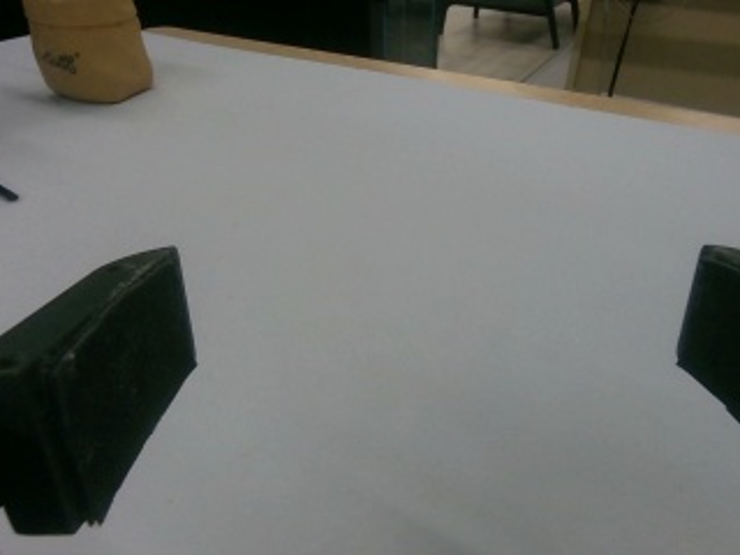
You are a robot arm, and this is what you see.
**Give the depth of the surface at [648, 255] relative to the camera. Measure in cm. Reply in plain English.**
The camera sees the surface at [648, 255] at a depth of 24 centimetres.

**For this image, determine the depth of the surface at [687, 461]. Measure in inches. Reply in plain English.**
The depth of the surface at [687, 461] is 6 inches.

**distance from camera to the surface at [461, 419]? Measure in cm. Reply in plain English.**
From the lens, the surface at [461, 419] is about 17 centimetres away.

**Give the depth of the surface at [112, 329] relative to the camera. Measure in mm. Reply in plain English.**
The surface at [112, 329] appears at a camera distance of 70 millimetres.

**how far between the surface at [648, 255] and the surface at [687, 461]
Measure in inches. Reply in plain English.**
The segment joining the surface at [648, 255] and the surface at [687, 461] has a length of 5 inches.

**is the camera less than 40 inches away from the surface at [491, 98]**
yes

